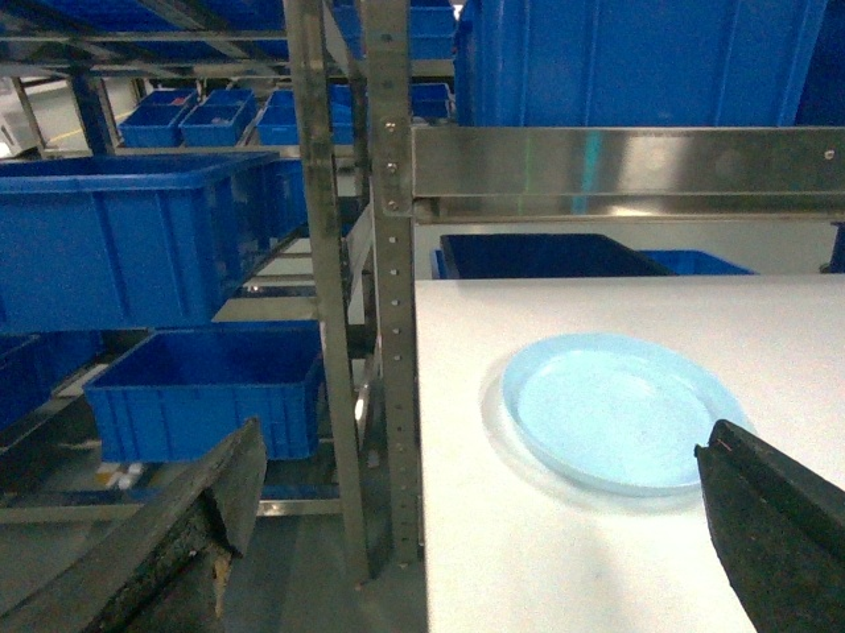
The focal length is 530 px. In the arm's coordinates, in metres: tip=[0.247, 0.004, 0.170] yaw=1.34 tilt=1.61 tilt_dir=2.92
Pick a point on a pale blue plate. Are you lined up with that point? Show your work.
Pale blue plate: pixel (614, 413)
Going straight down, the gripper lands: below the picture
Gap right in the picture ≈ 0.136 m
Gap up in the picture ≈ 0.263 m
Picture right, in the arm's axes = (cos(yaw), sin(yaw)) = (cos(1.34), sin(1.34)) = (0.229, 0.973)
Picture up, in the arm's axes = (-sin(yaw), cos(yaw)) = (-0.973, 0.229)
Move = gap right * picture right + gap up * picture up = 0.136 * (0.229, 0.973) + 0.263 * (-0.973, 0.229) = (-0.225, 0.193) m
New position = tip + move = (0.247, 0.004) + (-0.225, 0.193) = (0.022, 0.197) m
Length of the move = sqrt((-0.225)^2 + 0.193^2) = 0.296 m
Lined up (within 0.02 m)? 0.296 >= 0.02, so no
